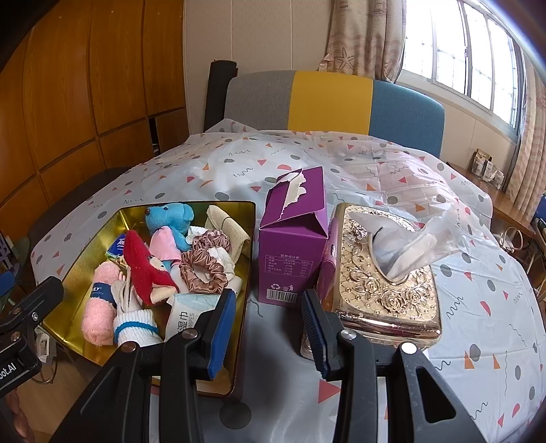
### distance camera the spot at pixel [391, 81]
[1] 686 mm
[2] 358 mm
[1] 686 mm

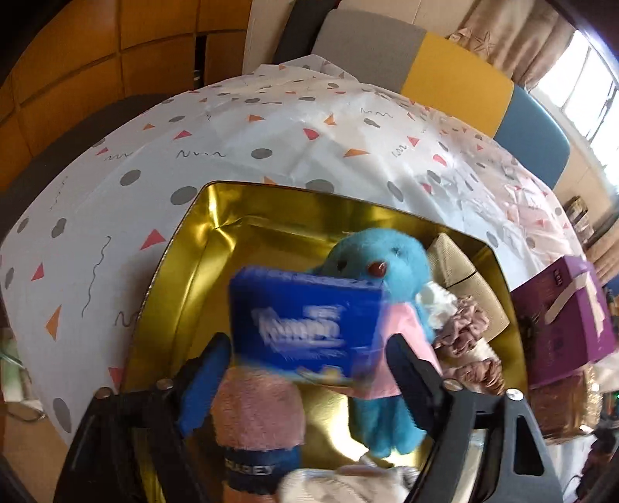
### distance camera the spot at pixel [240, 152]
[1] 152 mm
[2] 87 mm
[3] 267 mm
[3] 267 mm

